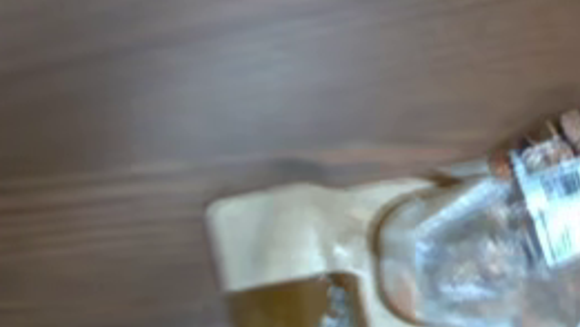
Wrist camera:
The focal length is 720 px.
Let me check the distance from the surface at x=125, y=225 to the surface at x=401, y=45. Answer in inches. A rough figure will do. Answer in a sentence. The actual distance between the surface at x=125, y=225 and the surface at x=401, y=45 is close to 7 in.
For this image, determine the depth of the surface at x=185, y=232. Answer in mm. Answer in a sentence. Along the camera's viewing axis, the surface at x=185, y=232 is 369 mm out.
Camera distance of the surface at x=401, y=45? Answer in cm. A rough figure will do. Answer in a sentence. Measured from the camera, the surface at x=401, y=45 is 38 cm away.
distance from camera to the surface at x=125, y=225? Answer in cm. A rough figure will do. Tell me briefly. The depth of the surface at x=125, y=225 is 36 cm.
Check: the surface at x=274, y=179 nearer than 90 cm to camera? Yes
